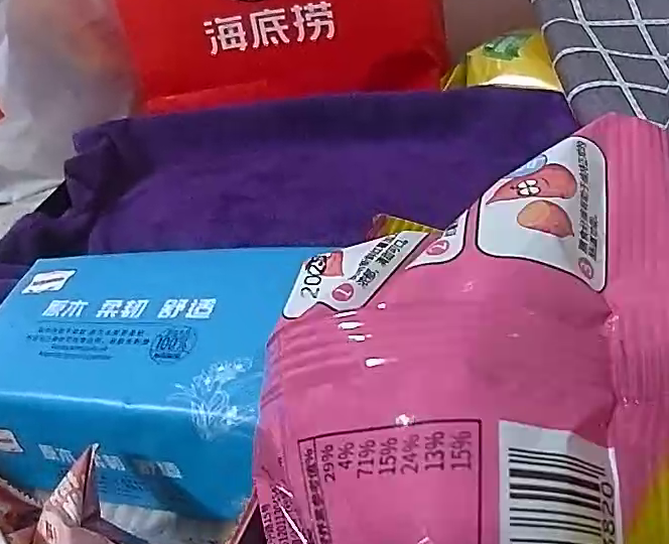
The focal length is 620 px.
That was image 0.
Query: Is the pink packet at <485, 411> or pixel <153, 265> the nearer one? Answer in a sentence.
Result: Of the pink packet at <485, 411> and pixel <153, 265>, the camera is closer to the pink packet at <485, 411>.
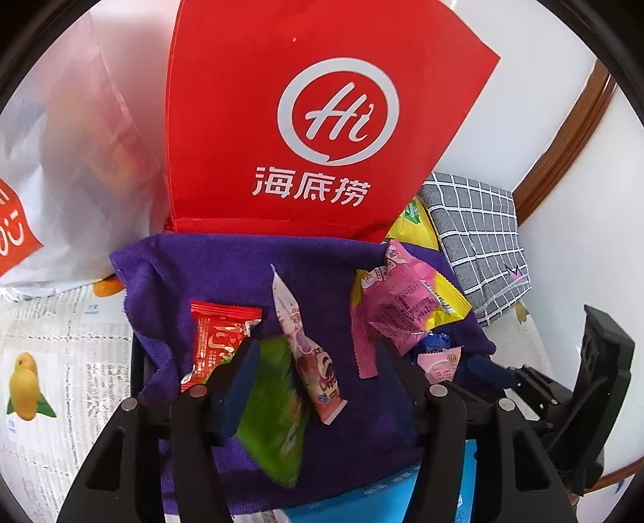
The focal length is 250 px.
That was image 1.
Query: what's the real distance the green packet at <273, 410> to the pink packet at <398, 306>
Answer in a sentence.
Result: Going straight from the green packet at <273, 410> to the pink packet at <398, 306> covers 12.2 cm.
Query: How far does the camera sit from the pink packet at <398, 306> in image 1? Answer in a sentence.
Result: The z-distance from the camera to the pink packet at <398, 306> in image 1 is 19.0 cm.
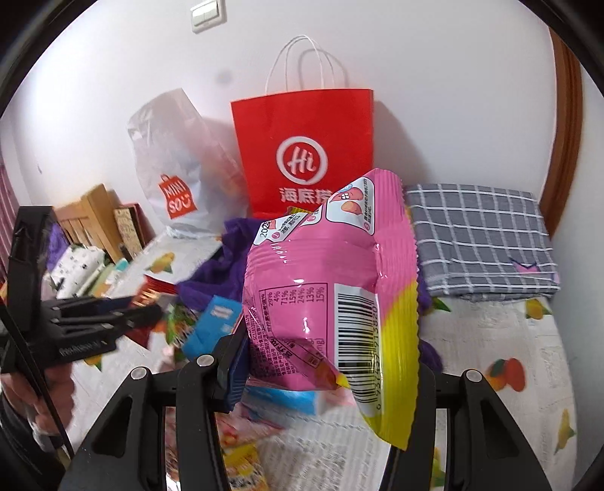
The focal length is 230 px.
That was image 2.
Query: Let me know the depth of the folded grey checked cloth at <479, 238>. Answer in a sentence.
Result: Relative to the camera, the folded grey checked cloth at <479, 238> sits at a depth of 33.8 cm.
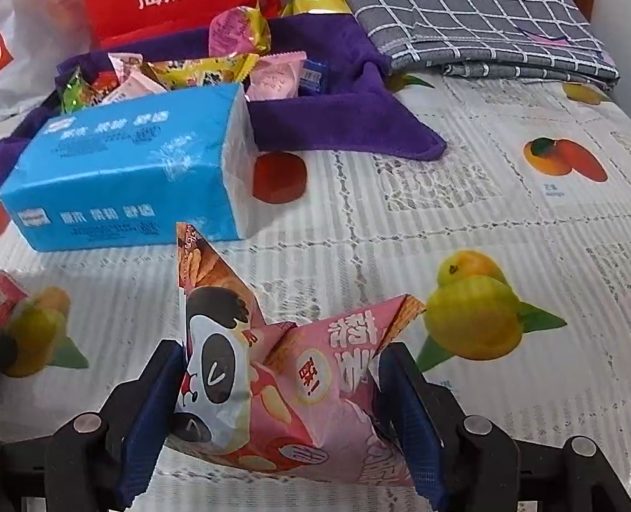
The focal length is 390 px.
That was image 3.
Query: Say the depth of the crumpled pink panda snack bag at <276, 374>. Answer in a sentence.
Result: The distance from the camera to the crumpled pink panda snack bag at <276, 374> is 9.4 cm.
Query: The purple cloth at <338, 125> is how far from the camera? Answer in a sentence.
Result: The camera's distance to the purple cloth at <338, 125> comes out to 25.1 cm.
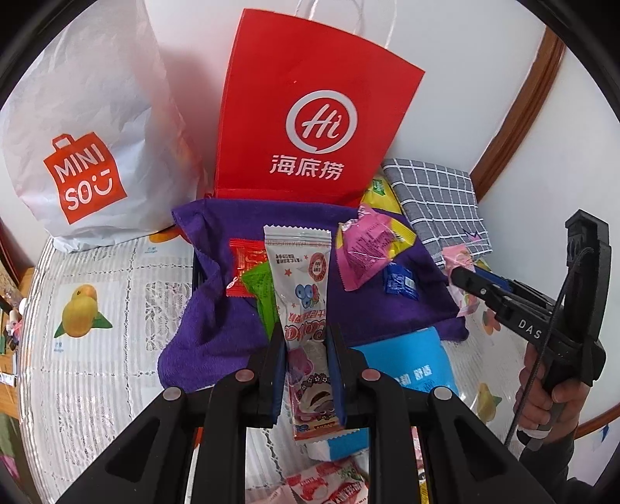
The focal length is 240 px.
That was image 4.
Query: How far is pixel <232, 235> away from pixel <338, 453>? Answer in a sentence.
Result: Measured in 3D, the distance from pixel <232, 235> to pixel <338, 453> is 26.7 cm.
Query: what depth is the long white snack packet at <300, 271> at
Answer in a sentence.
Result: The distance from the camera to the long white snack packet at <300, 271> is 10.8 cm.
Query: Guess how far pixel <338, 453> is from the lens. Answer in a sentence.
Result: Looking through the camera, pixel <338, 453> is about 13.3 cm away.
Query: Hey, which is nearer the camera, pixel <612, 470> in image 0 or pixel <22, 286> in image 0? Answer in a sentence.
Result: From the camera's viewpoint, the closer of pixel <612, 470> in image 0 and pixel <22, 286> in image 0 is pixel <612, 470> in image 0.
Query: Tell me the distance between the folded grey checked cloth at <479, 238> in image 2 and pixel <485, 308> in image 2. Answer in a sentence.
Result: Measured in 3D, the distance from the folded grey checked cloth at <479, 238> in image 2 to pixel <485, 308> in image 2 is 13.1 cm.
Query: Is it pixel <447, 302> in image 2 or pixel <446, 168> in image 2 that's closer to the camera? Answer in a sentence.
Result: Comparing pixel <447, 302> in image 2 with pixel <446, 168> in image 2, the nearer to the camera is pixel <447, 302> in image 2.
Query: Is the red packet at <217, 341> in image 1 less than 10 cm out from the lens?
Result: no
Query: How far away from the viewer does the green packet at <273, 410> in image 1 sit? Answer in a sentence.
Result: The depth of the green packet at <273, 410> in image 1 is 12.8 cm.
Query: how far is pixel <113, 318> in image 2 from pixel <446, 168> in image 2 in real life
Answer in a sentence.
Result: The direct distance between pixel <446, 168> in image 2 and pixel <113, 318> in image 2 works out to 56.2 cm.
